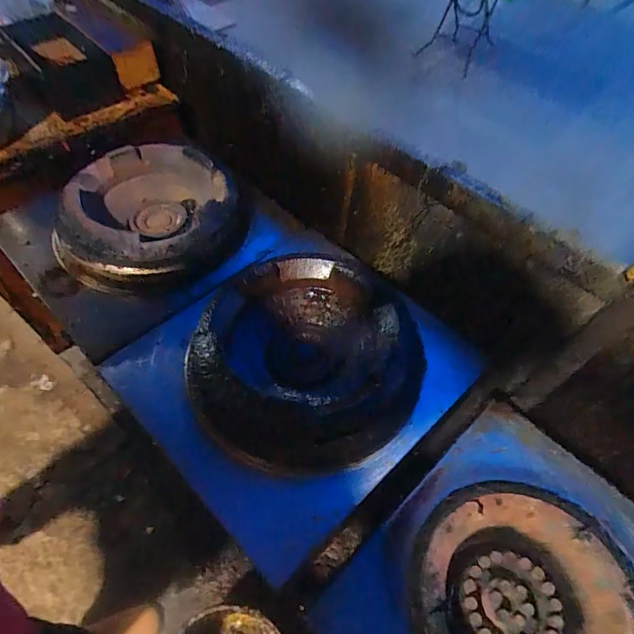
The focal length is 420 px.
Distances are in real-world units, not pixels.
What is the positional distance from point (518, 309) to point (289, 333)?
1.532 ft

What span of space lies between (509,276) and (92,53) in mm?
1065

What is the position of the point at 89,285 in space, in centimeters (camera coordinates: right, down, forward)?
(-45.4, -5.9, 83.0)

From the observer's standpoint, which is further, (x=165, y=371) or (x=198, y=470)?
(x=165, y=371)

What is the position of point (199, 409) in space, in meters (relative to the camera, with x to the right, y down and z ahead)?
(-0.195, 0.156, 0.671)

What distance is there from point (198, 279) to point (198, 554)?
0.89 metres

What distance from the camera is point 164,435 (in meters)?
0.69

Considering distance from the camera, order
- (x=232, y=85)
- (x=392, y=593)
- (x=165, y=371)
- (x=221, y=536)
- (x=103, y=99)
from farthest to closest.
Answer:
(x=221, y=536)
(x=103, y=99)
(x=232, y=85)
(x=165, y=371)
(x=392, y=593)

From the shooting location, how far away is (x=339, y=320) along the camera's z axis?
0.80m

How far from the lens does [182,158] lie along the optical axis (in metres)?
0.95

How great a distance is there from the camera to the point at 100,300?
2.737ft

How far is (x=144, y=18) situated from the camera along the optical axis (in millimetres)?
986

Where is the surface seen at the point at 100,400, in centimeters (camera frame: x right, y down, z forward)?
(-76.6, 29.9, 142.5)

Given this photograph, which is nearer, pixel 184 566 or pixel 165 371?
pixel 165 371

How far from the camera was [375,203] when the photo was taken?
1.00m

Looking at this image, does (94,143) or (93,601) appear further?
(93,601)

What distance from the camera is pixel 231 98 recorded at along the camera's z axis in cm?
96.9

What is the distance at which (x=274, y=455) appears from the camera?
64.3 centimetres

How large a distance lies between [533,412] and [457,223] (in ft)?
1.41

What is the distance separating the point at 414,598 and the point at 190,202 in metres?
0.89

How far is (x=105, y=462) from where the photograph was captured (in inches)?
51.79

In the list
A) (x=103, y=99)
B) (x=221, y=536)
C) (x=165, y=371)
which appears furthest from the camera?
(x=221, y=536)

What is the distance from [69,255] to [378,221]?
66.6cm
